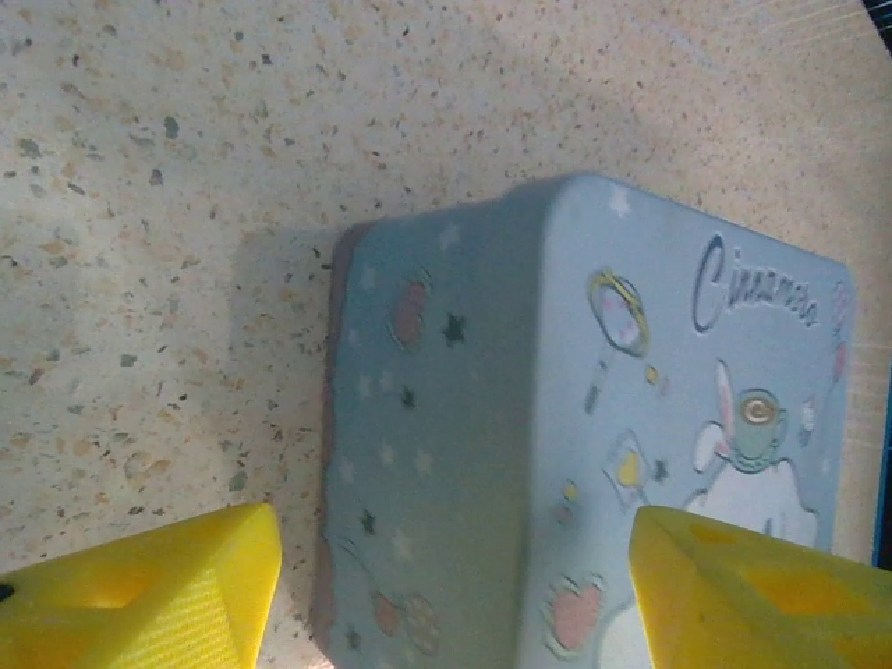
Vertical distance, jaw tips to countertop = 0.064 m.
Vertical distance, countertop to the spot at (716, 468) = 0.076 m.
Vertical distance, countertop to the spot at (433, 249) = 0.044 m.
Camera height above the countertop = 0.133 m.
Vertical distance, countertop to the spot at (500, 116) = 0.000 m.
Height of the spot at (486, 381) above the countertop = 0.063 m.
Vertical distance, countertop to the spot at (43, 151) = 0.000 m.
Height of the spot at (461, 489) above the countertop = 0.058 m.
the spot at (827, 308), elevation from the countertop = 0.077 m.
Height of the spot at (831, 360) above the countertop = 0.077 m.
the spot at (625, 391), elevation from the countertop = 0.076 m.
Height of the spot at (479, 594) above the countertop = 0.065 m.
